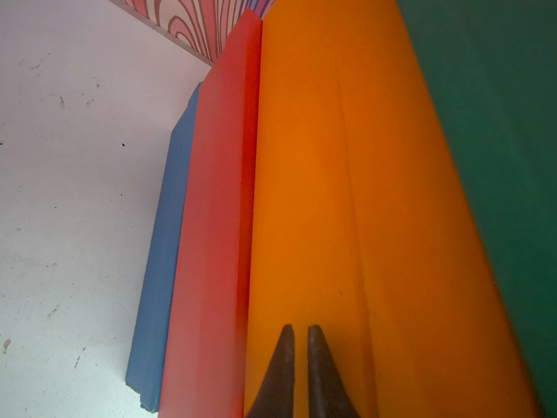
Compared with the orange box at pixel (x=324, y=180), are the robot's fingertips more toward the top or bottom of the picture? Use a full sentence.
The robot's fingertips are nearer the bottom of the picture than the orange box at pixel (x=324, y=180).
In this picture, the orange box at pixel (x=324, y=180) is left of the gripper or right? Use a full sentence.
From the hand's current position, the orange box at pixel (x=324, y=180) is to the right.
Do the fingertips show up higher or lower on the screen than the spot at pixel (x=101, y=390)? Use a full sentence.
The fingertips are higher in the frame.
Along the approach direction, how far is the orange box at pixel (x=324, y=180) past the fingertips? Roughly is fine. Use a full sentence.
For the fingertips to be even with the orange box at pixel (x=324, y=180), the arm must advance 5 cm.
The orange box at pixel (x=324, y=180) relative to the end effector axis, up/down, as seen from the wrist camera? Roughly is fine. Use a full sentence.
On the wrist cam picture, the orange box at pixel (x=324, y=180) is away from where the fingers aim, vertically, by 5 cm up.
